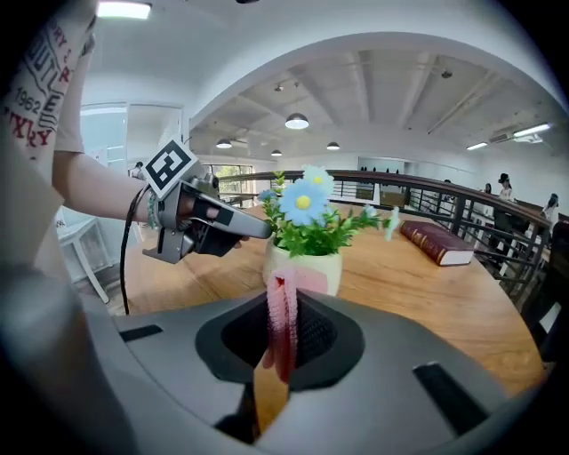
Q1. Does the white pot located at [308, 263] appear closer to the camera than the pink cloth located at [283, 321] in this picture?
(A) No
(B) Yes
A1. A

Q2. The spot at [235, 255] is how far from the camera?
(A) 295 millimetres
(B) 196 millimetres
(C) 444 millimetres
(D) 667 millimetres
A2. A

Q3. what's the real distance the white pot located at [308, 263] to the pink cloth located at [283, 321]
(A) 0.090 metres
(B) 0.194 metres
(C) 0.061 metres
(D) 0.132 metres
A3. A

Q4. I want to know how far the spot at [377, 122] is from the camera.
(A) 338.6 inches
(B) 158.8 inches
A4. B

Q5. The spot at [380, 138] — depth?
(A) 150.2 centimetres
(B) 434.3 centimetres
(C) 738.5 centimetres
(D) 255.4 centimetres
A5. B

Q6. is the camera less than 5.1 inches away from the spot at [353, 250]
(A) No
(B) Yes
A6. A

